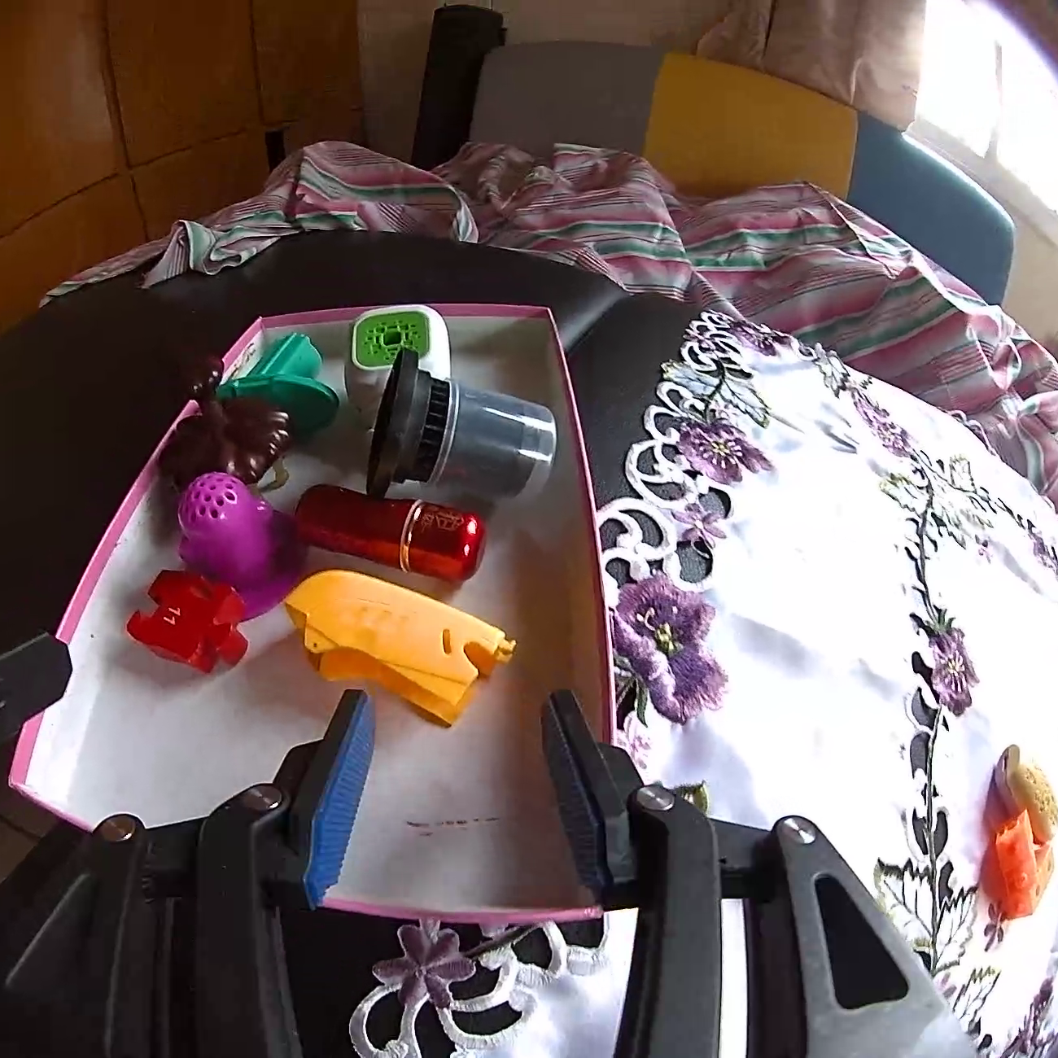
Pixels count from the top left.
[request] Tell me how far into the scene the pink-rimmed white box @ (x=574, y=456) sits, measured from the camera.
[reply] Its depth is about 7.7 in.
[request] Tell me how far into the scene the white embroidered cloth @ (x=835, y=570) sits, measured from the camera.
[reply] Its depth is about 7.8 in.
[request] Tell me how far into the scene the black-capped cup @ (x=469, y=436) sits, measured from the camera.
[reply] Its depth is about 6.9 in.
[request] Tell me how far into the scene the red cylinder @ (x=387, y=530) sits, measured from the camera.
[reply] Its depth is about 6.9 in.
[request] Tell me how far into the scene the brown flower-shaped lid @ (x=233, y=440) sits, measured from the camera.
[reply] Its depth is about 7.6 in.
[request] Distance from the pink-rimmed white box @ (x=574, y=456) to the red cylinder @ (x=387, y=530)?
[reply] Just about 3.2 in.
